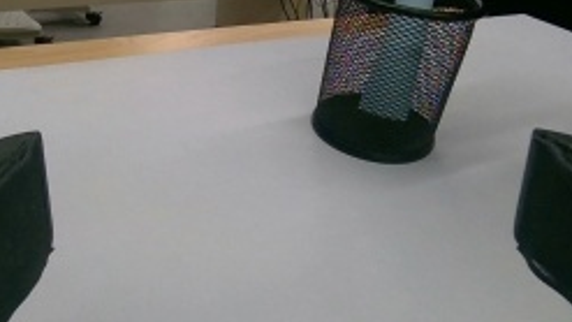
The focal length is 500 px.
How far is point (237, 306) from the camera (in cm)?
20.4
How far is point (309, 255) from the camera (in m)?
0.23
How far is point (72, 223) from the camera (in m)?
0.24
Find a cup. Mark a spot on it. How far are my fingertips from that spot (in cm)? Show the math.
Where the fingertips would meet: pixel (273, 149), depth ≈ 11.2 cm
Cup: pixel (399, 45), depth ≈ 27.8 cm
Ahead = object depth - fingertip depth = 27.8 - 11.2 = 16.6 cm
Right of the fingertips ≈ 8.6 cm
Down from the fingertips ≈ -4.8 cm
Total distance = √(ahead² + right² + down²) = √(16.6² + 8.6² + (-4.8)²) = 19.3 cm
